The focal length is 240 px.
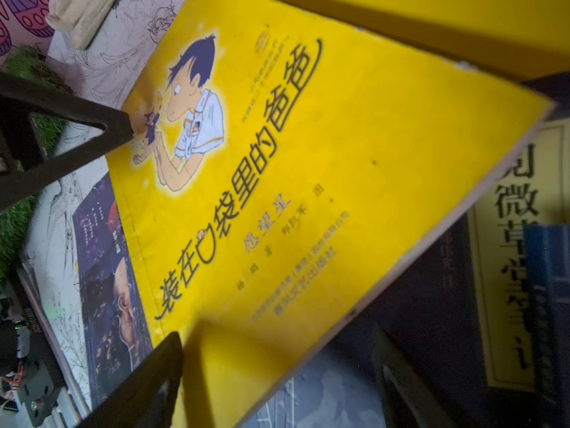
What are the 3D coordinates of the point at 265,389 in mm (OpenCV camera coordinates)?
(-6, 53, 78)

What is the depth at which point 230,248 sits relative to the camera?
3.91 inches

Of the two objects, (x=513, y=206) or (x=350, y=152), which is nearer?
(x=350, y=152)

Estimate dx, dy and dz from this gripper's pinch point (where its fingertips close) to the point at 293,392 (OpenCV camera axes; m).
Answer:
(0.008, 0.034, 0.025)

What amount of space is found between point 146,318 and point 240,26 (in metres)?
0.150

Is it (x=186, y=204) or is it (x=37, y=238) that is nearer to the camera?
(x=186, y=204)

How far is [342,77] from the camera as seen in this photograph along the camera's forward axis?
8.0 centimetres

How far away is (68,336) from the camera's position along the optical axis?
28.6cm

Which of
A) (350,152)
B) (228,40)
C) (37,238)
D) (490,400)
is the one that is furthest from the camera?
(37,238)

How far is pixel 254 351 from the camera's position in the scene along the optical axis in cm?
8.3

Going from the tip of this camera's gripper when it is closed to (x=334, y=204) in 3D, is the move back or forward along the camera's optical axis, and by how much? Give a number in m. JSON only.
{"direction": "back", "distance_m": 0.020}

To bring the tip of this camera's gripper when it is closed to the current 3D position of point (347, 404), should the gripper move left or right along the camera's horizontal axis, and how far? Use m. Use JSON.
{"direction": "right", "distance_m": 0.032}

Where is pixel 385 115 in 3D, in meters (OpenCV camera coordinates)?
(0.029, -0.027, 0.070)

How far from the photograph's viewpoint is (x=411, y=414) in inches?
3.17

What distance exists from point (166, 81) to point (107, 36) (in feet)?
0.765

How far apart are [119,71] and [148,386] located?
13.16 inches

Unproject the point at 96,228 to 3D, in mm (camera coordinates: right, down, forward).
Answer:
(-167, 12, 207)

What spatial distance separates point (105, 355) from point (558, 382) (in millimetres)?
240

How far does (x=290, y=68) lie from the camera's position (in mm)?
95

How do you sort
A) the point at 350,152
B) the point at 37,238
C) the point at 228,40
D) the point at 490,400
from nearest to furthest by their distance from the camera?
the point at 350,152 < the point at 490,400 < the point at 228,40 < the point at 37,238

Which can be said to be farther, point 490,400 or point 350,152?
point 490,400

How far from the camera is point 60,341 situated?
0.958 ft

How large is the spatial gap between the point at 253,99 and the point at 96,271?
0.613 ft

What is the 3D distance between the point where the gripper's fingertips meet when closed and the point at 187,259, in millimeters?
54

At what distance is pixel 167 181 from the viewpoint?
0.455ft

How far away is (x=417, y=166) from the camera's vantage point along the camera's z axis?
0.063m

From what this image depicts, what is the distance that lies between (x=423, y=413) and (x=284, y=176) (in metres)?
0.076
